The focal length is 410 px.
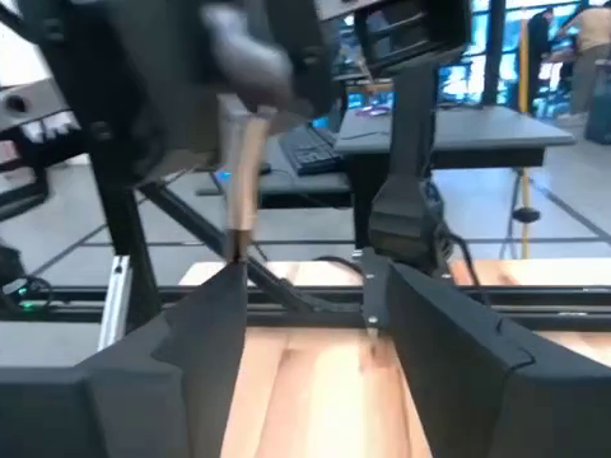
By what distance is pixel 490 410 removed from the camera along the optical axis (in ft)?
0.211

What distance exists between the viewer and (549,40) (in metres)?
4.443

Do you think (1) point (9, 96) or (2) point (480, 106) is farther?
(2) point (480, 106)

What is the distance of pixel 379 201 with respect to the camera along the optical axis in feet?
1.576

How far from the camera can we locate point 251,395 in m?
0.435

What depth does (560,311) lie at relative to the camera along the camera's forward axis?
0.510 metres

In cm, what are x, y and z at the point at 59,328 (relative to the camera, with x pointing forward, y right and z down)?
(199.2, -123.4, 50.0)

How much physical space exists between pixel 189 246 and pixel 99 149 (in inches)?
111.73

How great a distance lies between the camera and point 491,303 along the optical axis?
53.9 cm

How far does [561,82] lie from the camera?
4.530 m

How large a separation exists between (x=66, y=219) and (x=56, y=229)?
0.231 meters

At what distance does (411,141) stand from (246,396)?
1.064 ft

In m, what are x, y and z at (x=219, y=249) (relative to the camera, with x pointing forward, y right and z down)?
(0.501, -0.105, 0.026)

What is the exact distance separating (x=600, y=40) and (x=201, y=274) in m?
5.107

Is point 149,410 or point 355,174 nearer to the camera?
point 149,410

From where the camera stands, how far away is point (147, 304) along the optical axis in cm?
55.3

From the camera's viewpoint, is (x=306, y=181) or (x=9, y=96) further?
(x=306, y=181)

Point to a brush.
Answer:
[241,191]
